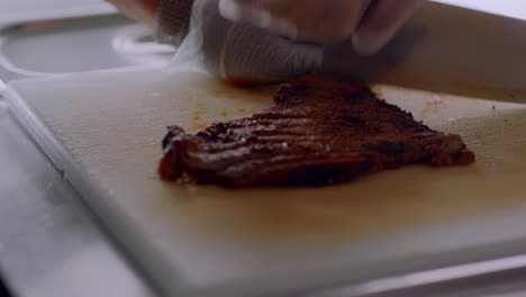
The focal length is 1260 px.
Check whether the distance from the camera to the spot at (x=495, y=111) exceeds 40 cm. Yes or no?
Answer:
Yes
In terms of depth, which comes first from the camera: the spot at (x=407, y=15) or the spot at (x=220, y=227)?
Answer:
spot at (x=220, y=227)
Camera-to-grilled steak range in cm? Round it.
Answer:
70
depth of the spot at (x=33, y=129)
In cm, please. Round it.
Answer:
78
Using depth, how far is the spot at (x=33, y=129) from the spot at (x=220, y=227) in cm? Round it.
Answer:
19
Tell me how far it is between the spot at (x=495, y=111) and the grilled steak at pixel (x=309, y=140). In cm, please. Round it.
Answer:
17
